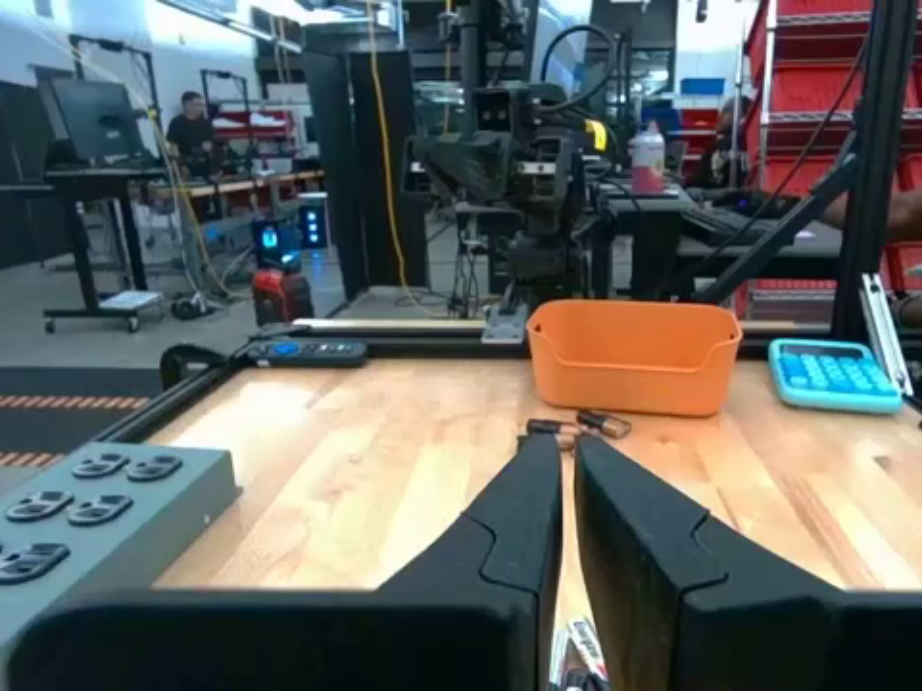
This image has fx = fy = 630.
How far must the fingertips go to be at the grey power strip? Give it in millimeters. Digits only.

347

